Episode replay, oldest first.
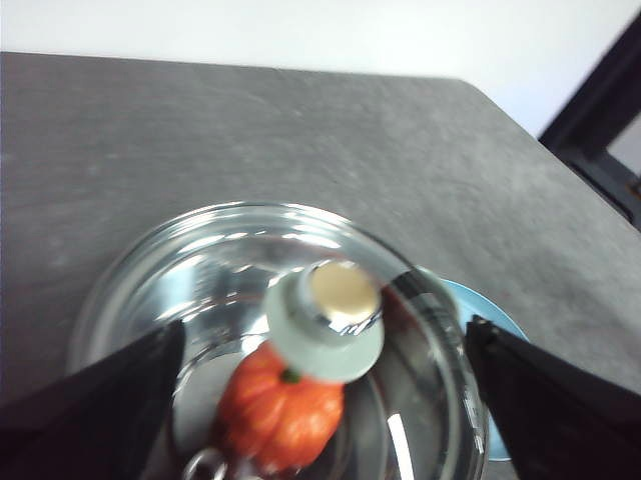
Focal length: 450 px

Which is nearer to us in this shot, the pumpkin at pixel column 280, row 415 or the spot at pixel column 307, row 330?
spot at pixel column 307, row 330
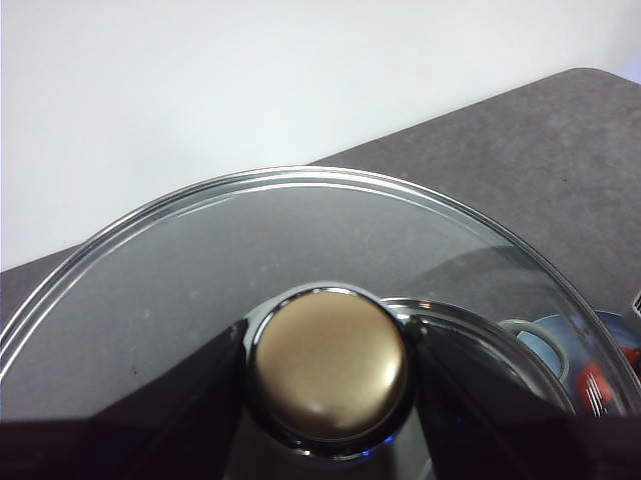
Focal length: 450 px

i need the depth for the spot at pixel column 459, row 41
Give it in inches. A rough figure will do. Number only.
33
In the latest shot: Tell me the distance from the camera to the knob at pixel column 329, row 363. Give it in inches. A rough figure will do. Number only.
4
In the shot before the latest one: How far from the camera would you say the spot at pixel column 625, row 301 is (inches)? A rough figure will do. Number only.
28
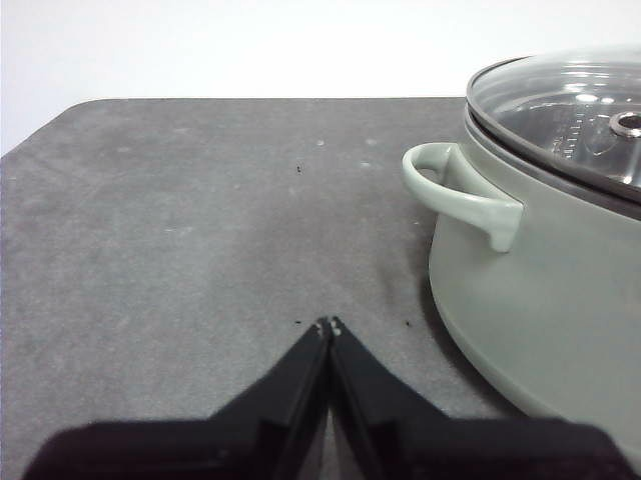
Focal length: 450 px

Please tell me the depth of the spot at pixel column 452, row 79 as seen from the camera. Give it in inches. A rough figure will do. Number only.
29
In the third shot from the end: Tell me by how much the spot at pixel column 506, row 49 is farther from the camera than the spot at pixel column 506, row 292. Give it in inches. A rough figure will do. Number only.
20
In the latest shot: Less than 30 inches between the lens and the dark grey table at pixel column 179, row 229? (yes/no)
yes
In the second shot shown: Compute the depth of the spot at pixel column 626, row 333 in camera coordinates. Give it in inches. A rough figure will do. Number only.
20
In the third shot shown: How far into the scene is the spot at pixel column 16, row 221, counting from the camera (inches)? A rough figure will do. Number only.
16
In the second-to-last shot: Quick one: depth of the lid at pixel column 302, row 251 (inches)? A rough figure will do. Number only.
8
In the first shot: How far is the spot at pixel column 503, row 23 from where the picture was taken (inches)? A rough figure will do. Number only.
41
